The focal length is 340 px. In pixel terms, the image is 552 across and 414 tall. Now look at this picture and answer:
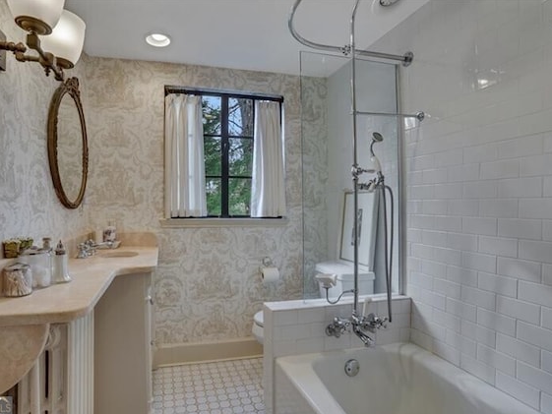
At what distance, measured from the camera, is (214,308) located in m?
2.79

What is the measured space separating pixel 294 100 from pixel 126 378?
2380 mm

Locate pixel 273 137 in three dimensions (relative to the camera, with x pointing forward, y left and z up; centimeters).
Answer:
(289, 3, 59)

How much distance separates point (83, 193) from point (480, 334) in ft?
7.96

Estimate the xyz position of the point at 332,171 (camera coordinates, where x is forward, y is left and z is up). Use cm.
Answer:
(235, -38, 24)

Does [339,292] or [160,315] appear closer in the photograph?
[339,292]

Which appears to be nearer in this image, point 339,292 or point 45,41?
point 45,41

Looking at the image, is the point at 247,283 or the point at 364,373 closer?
the point at 364,373

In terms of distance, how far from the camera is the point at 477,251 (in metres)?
1.58

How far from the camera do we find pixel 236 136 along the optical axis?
2931 mm

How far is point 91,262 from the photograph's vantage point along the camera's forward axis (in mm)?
1923

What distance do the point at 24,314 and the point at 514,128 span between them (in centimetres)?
189

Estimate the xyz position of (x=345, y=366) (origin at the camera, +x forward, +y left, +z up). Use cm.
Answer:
(176, -35, -81)

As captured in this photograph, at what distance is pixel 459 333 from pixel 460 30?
1448 millimetres

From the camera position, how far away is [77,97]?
7.20 feet

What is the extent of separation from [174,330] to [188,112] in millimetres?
1736

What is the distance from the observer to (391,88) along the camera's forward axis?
2100mm

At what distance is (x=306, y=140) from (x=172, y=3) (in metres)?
1.17

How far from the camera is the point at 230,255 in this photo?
2.82 meters

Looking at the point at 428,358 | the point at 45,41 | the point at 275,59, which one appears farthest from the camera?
the point at 275,59

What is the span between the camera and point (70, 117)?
2.08 m

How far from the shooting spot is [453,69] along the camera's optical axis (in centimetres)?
171

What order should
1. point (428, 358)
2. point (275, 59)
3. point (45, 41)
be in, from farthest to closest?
point (275, 59), point (428, 358), point (45, 41)
